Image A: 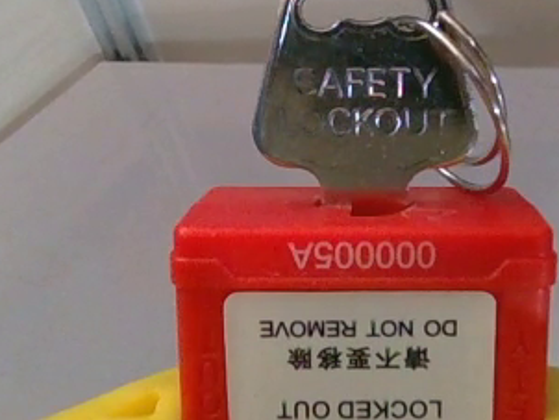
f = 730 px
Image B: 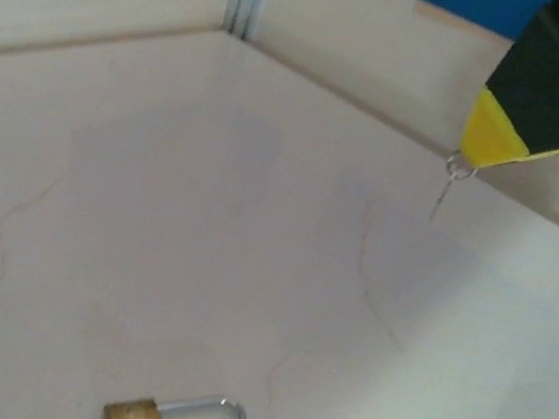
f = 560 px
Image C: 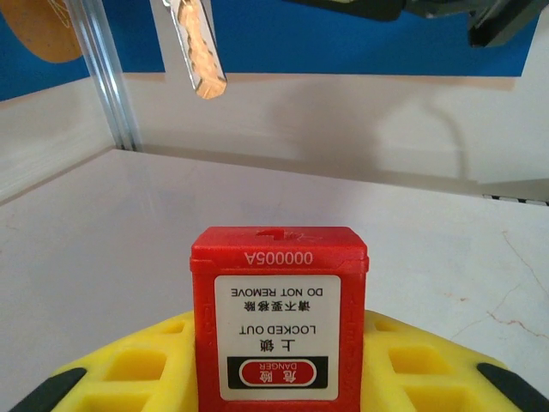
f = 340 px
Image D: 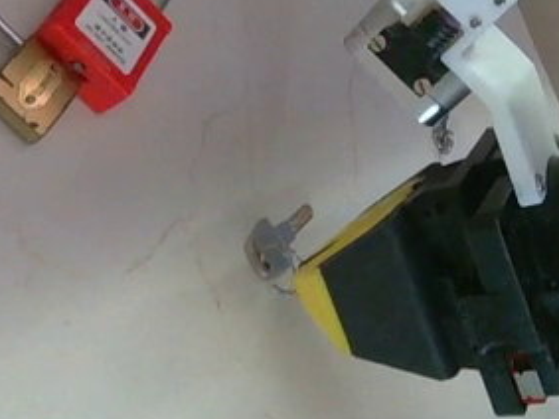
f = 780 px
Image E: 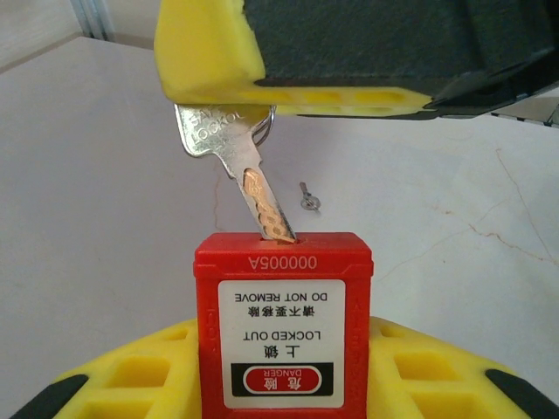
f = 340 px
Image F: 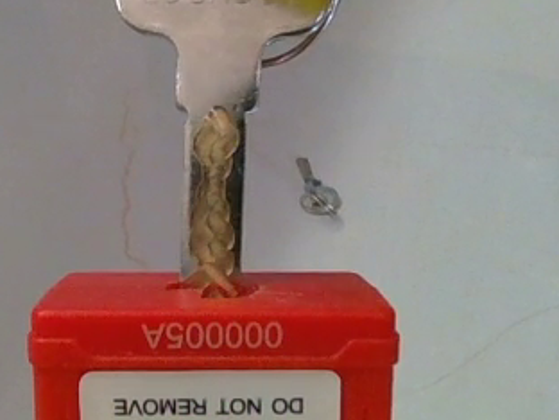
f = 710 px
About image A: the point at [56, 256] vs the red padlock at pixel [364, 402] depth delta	0.392 m
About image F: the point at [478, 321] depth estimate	0.260 m
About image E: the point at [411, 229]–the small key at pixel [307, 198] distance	0.090 m
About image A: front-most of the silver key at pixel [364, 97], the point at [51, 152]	The silver key at pixel [364, 97]
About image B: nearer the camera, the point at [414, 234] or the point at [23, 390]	The point at [23, 390]
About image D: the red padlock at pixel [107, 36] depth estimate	0.271 m
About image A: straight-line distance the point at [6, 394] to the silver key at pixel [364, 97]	0.354 m
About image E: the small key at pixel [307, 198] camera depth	0.304 m
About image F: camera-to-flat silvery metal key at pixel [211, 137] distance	0.079 m
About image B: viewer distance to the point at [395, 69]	0.740 m
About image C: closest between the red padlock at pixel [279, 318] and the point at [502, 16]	The red padlock at pixel [279, 318]
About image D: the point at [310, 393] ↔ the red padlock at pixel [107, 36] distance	0.168 m
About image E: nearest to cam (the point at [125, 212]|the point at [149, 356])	The point at [149, 356]
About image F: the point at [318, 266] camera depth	0.277 m
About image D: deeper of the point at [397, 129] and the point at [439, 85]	The point at [397, 129]
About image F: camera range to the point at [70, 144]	0.325 m
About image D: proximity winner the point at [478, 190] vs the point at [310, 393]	The point at [478, 190]
